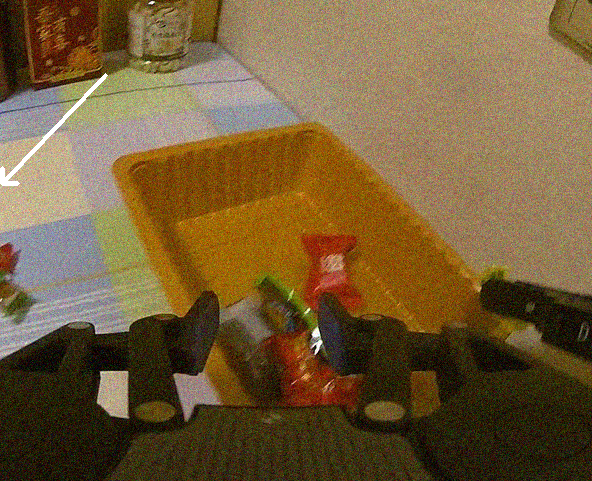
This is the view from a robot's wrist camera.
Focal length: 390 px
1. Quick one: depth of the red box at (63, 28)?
approx. 0.383 m
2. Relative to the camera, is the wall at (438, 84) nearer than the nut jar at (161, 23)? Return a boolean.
true
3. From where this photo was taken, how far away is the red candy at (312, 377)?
approx. 0.222 m
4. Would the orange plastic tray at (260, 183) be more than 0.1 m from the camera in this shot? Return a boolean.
true
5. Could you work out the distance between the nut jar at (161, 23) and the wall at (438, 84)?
approx. 0.373 m
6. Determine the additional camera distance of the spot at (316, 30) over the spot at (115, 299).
approx. 0.160 m
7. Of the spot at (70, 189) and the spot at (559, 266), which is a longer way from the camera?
the spot at (70, 189)
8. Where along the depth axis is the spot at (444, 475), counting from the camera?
approx. 0.048 m
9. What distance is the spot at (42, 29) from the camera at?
approx. 0.363 m
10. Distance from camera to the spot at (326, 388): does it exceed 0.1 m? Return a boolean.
true
